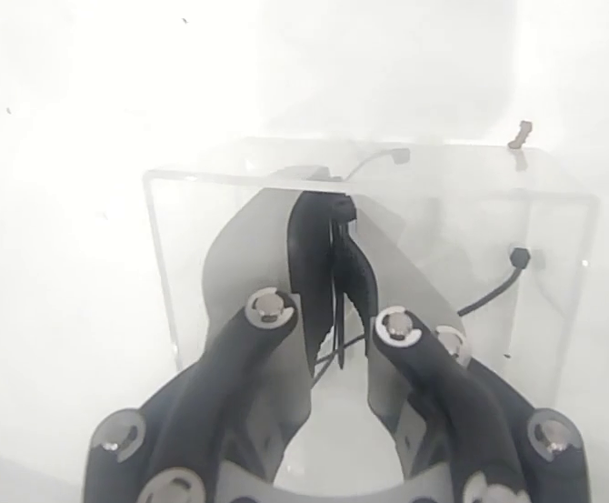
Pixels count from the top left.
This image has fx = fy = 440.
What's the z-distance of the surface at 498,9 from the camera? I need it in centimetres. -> 9.8 cm
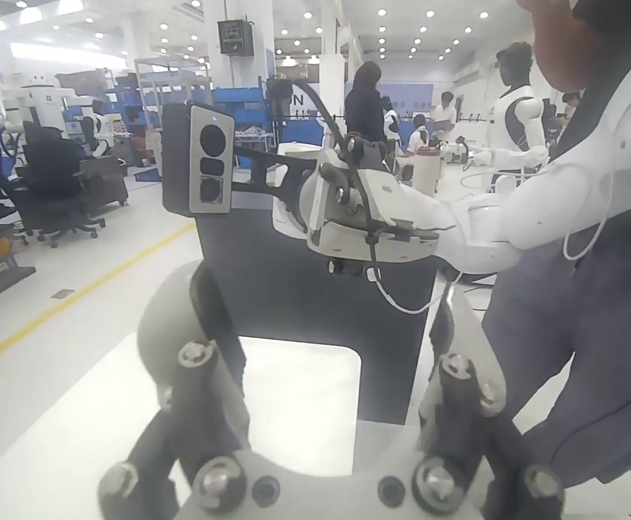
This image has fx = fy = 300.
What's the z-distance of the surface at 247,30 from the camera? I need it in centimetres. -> 556.5 cm
